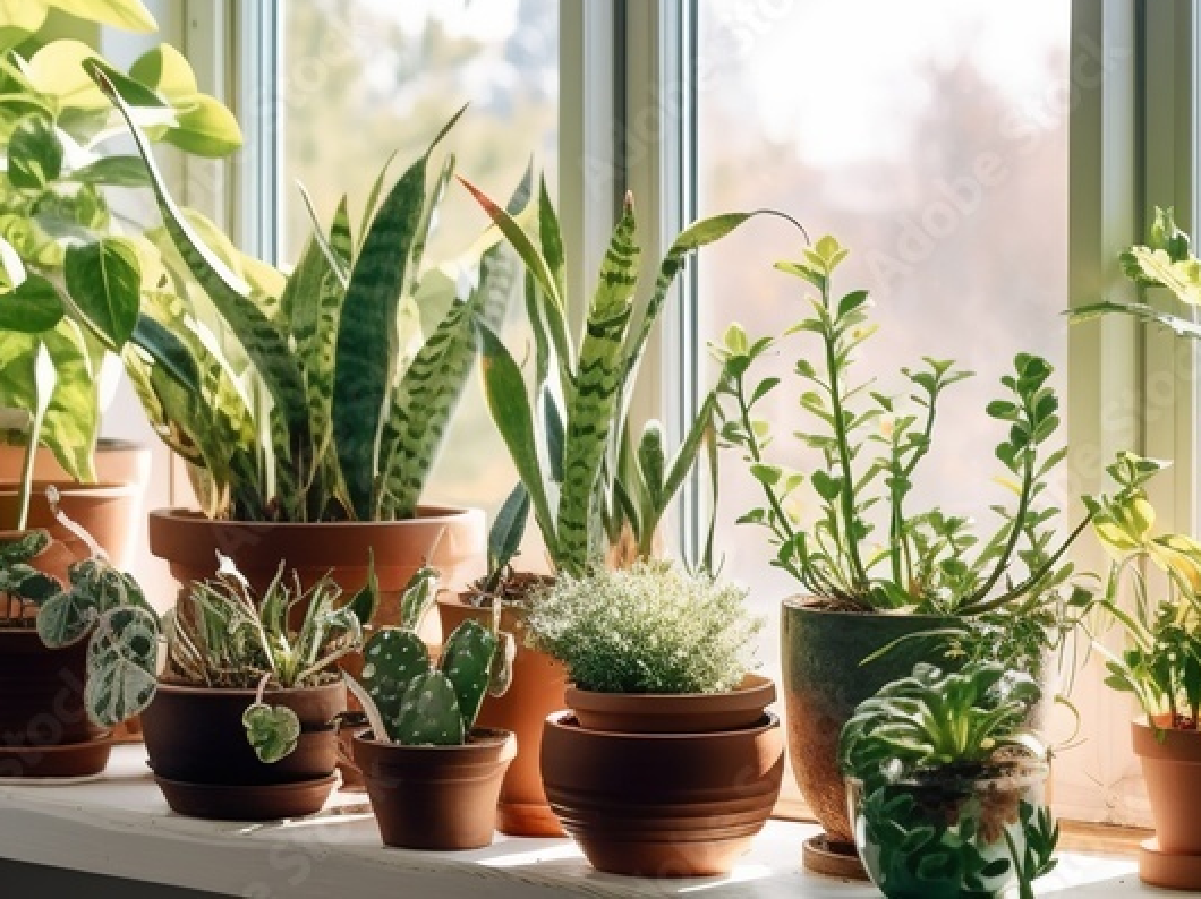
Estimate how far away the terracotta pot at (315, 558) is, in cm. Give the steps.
Edge pixels: (153, 556), (482, 556)
Real span ≈ 29.3 cm
Apparent span = 482 - 153 = 329 px
Focal length ≈ 2040 px
Depth = focal length × real span / apparent span = 2040 × 29.3 / 329 = 181.7 cm
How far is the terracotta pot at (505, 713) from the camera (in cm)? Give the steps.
Edge pixels: (491, 599), (558, 838)
Real span ≈ 20.9 cm
Apparent span = √((558 - 491)² + (838 - 599)²) = 248 px
Depth = focal length × real span / apparent span = 2040 × 20.9 / 248 = 171.9 cm
